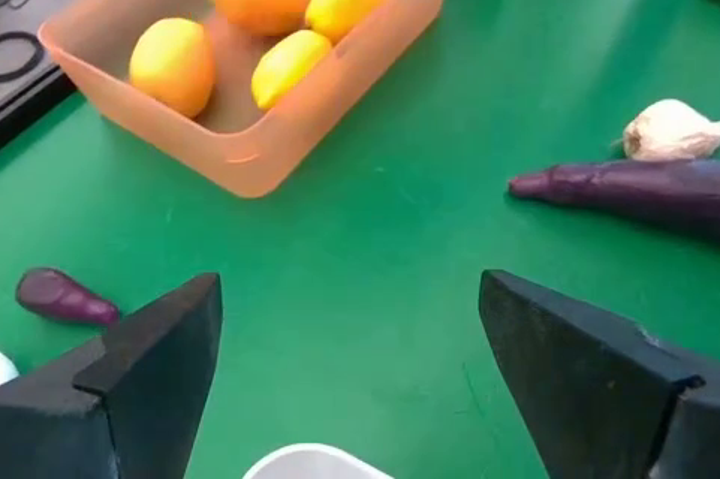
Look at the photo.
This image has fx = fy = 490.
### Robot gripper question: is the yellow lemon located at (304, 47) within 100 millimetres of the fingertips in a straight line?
nope

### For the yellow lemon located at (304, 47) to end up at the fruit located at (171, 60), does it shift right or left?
left

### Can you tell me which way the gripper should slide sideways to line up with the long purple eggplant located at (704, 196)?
right

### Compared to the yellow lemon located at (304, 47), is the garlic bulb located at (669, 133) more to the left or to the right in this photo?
right

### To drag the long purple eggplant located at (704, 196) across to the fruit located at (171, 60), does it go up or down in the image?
up

